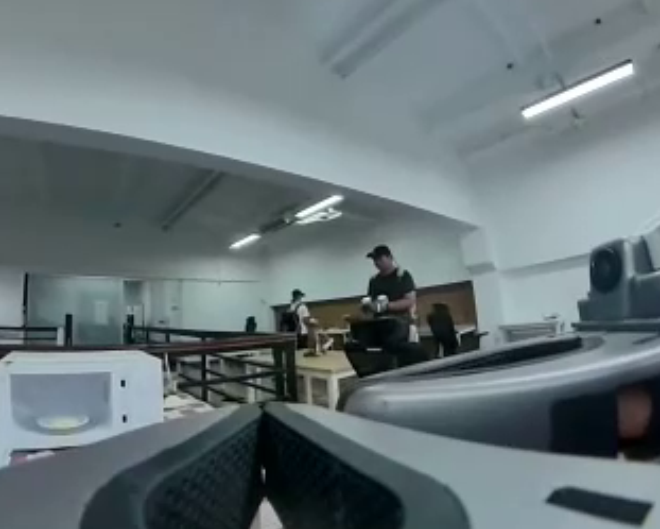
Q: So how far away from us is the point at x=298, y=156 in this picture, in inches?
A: 93.7
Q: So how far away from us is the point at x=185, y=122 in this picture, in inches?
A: 69.6
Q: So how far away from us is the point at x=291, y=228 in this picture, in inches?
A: 256.1
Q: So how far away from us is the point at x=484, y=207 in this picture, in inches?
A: 185.6
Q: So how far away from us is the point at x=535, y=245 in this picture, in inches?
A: 168.7
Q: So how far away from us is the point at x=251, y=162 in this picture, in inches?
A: 81.0
